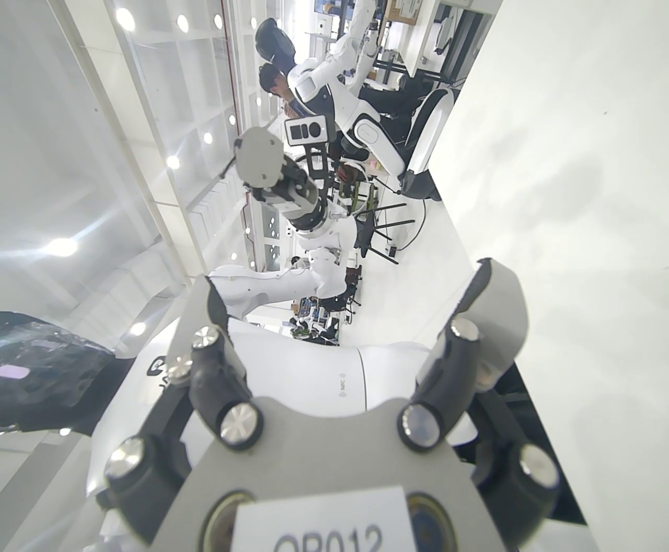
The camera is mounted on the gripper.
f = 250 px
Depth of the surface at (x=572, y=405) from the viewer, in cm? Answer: Approximately 19 centimeters.
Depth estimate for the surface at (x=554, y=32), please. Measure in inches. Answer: 10 inches from the camera.
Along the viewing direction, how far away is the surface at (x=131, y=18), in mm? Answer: Around 2878 millimeters.
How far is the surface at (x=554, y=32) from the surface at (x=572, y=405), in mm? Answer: Looks like 388 millimeters.
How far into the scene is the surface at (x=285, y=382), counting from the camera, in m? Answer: Looks like 0.40 meters.
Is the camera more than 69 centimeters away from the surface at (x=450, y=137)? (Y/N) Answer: N.
